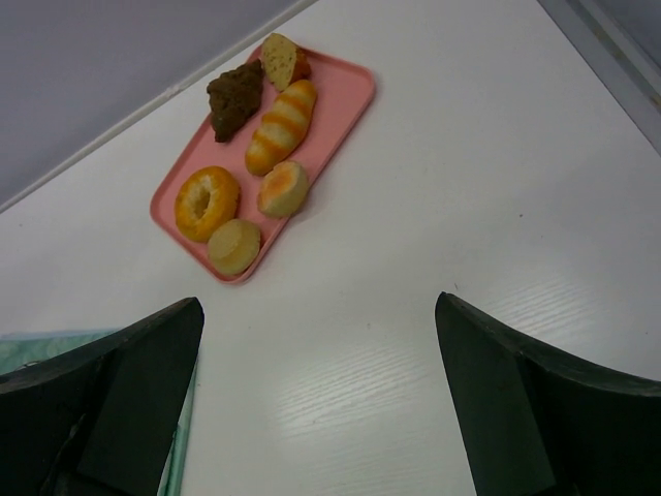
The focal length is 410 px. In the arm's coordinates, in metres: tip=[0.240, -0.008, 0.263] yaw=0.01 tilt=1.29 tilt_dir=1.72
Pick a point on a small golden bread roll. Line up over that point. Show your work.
Small golden bread roll: at (232, 247)
Where the gripper would land: (447, 368)
Offset right in the picture ~ -0.202 m
Offset up in the picture ~ 0.131 m
Picture right, in the arm's axes = (cos(yaw), sin(yaw)) = (cos(0.01), sin(0.01)) = (1.000, 0.010)
Picture up, in the arm's axes = (-sin(yaw), cos(yaw)) = (-0.010, 1.000)
Move = offset right * picture right + offset up * picture up = -0.202 * (1.000, 0.010) + 0.131 * (-0.010, 1.000) = (-0.203, 0.129) m
Goal = tip + move = (0.240, -0.008) + (-0.203, 0.129) = (0.037, 0.121) m
Length of the move = sqrt((-0.203)**2 + 0.129**2) = 0.241 m
Lined up to begin with (within 0.02 m)? 0.241 >= 0.02, so no
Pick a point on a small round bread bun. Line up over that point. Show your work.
Small round bread bun: at (208, 198)
Where the gripper would land: (447, 368)
Offset right in the picture ~ -0.260 m
Offset up in the picture ~ 0.213 m
Picture right, in the arm's axes = (cos(yaw), sin(yaw)) = (cos(0.01), sin(0.01)) = (1.000, 0.010)
Picture up, in the arm's axes = (-sin(yaw), cos(yaw)) = (-0.010, 1.000)
Move = offset right * picture right + offset up * picture up = -0.260 * (1.000, 0.010) + 0.213 * (-0.010, 1.000) = (-0.262, 0.210) m
Goal = tip + move = (0.240, -0.008) + (-0.262, 0.210) = (-0.022, 0.202) m
Length of the move = sqrt((-0.262)**2 + 0.210**2) = 0.336 m
Lined up to begin with (within 0.02 m)? 0.336 >= 0.02, so no
